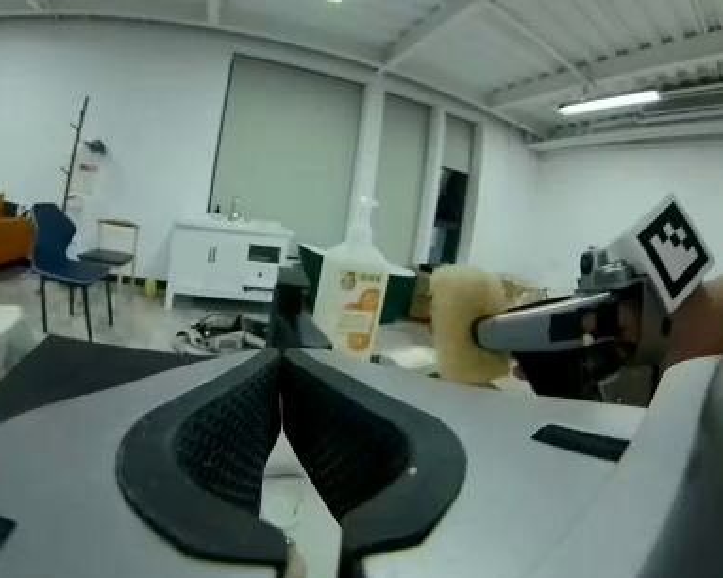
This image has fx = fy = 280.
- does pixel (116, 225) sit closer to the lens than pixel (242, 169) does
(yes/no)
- Yes.
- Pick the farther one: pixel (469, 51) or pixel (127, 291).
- Pixel (469, 51), I'd say.
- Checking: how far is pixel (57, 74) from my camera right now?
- Close to 1.21 m.
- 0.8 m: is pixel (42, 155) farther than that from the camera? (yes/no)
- Yes.
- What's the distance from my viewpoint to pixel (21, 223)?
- Looks like 1.46 m.
